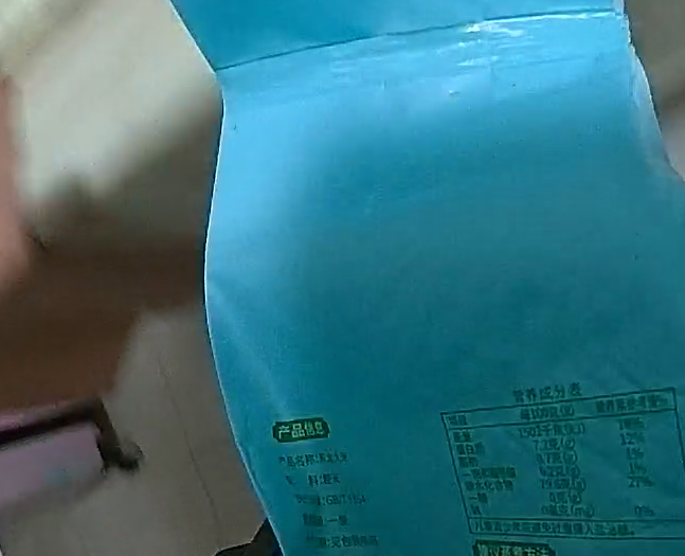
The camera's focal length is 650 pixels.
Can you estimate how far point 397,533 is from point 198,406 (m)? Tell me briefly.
They're about 1.205 m apart.

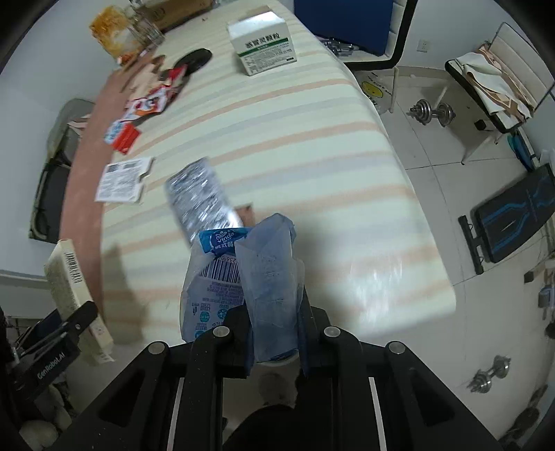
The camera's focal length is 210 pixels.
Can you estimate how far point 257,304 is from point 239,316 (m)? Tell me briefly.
They're about 0.010 m apart.

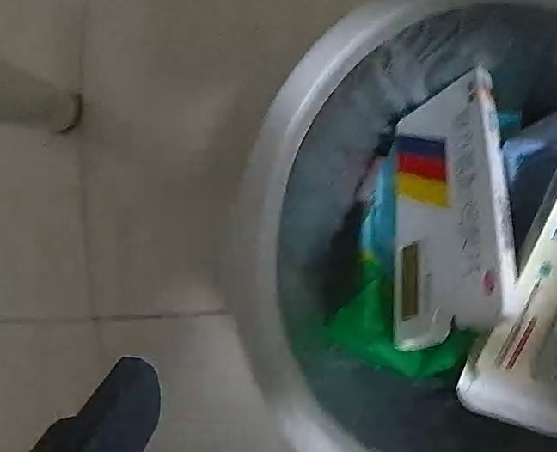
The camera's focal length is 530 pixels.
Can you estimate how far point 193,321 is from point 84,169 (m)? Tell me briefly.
They're about 0.191 m apart.

